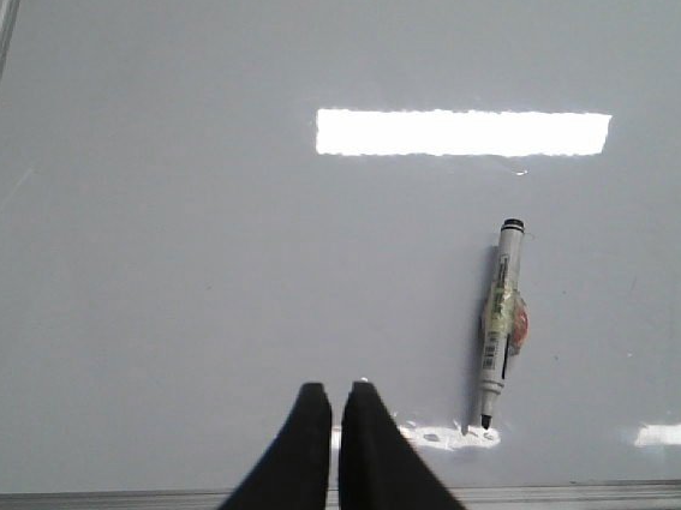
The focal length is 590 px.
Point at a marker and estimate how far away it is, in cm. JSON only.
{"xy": [502, 298], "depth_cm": 37.3}
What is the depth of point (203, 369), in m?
0.361
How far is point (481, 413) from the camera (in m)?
0.370
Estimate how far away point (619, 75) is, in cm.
48.4
